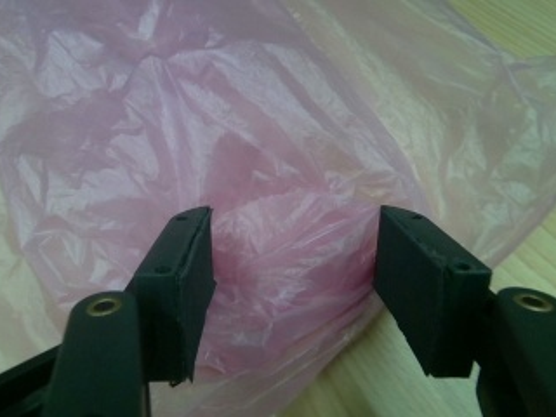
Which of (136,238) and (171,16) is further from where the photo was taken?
(171,16)

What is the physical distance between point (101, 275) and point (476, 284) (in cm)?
8.1

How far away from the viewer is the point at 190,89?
119 mm

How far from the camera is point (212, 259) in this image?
0.10 metres

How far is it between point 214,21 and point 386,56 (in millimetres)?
67

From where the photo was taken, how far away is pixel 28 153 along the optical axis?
0.10 meters

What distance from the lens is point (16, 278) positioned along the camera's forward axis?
0.09 meters

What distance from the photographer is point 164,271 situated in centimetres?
6.7

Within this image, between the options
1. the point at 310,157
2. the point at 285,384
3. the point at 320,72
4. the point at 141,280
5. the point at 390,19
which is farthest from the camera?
the point at 390,19

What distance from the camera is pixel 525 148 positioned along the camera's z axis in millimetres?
123

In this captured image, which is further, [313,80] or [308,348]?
[313,80]

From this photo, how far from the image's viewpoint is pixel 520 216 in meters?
0.12

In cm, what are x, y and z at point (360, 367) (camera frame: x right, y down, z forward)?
(2.2, 4.2, 10.0)

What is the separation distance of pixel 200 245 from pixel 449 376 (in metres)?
0.05

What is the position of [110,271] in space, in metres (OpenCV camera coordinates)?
(-0.041, 0.016, 0.091)

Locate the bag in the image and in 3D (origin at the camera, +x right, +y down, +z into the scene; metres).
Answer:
[289, 252], at (0.003, 0.011, 0.094)

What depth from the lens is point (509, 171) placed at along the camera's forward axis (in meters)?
0.12

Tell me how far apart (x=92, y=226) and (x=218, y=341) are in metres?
0.04
